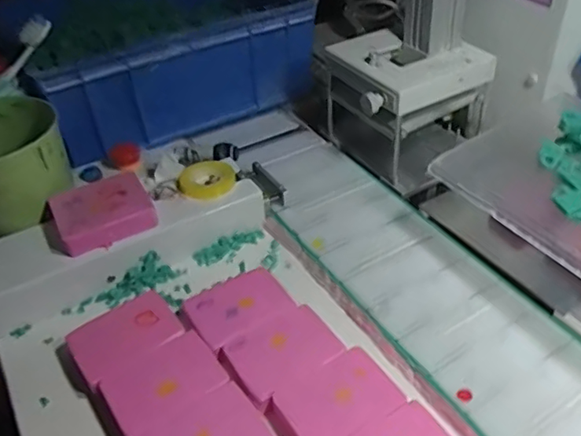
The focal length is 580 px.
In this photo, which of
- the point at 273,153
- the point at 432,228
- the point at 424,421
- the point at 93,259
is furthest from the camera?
the point at 273,153

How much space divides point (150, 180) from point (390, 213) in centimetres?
23.5

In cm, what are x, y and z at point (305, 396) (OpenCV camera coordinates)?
(1.1, 12.4, 40.0)

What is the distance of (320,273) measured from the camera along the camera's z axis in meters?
0.52

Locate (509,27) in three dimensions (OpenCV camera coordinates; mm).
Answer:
(220, -192, 566)

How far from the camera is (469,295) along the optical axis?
0.47 m

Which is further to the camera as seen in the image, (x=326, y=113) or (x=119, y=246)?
(x=326, y=113)

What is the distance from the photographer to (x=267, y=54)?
70.0 cm

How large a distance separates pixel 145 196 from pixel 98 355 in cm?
14.5

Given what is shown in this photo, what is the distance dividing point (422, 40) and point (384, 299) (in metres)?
0.28

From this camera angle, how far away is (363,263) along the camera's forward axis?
50.9cm

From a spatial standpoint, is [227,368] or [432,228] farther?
[432,228]

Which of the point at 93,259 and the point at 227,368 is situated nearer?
the point at 227,368

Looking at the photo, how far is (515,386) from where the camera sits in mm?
402

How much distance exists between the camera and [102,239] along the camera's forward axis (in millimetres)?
486

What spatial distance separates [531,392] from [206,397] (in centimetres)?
23.0

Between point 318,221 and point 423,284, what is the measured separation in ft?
0.41

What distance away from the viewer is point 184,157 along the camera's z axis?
621mm

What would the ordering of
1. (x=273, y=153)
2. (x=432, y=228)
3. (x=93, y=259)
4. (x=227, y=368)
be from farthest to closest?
1. (x=273, y=153)
2. (x=432, y=228)
3. (x=93, y=259)
4. (x=227, y=368)

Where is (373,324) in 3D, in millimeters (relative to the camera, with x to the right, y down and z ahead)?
(67, 86, 461)

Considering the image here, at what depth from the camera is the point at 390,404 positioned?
15.30 inches

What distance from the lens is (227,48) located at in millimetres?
665

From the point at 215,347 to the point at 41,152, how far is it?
0.735 ft
